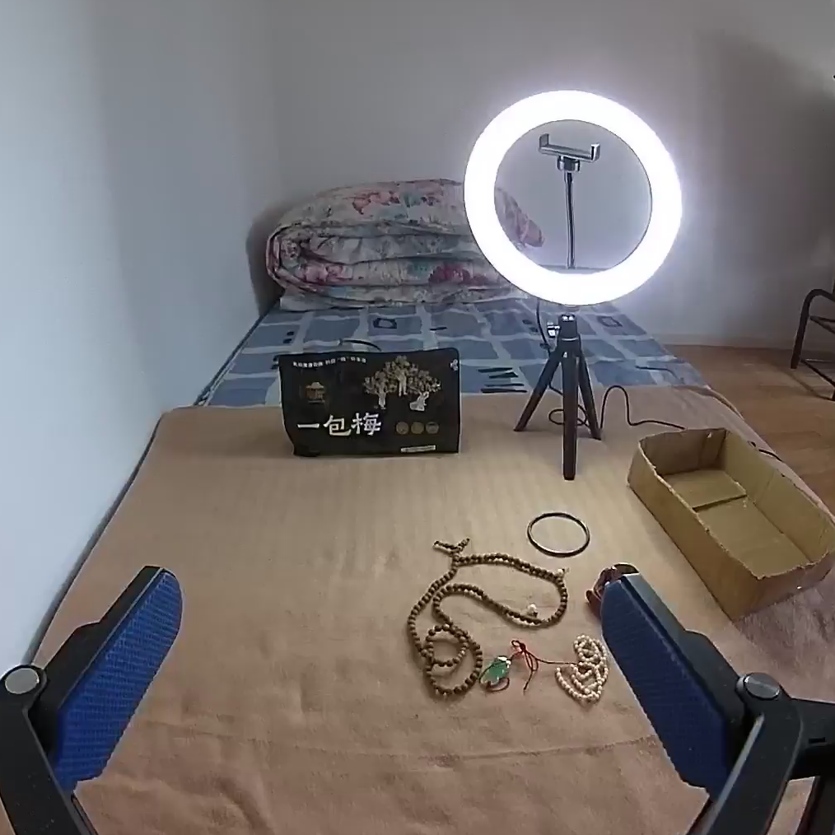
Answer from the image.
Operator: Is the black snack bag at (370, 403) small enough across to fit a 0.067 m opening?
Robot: nope
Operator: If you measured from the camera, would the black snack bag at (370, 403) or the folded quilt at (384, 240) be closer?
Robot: black snack bag
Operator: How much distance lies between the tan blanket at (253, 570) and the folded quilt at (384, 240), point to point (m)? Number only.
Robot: 1.020
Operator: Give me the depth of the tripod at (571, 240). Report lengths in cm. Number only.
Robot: 54.8
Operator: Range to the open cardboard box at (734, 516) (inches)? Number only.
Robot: 20.1
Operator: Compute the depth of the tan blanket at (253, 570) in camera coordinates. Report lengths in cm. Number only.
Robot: 50.9
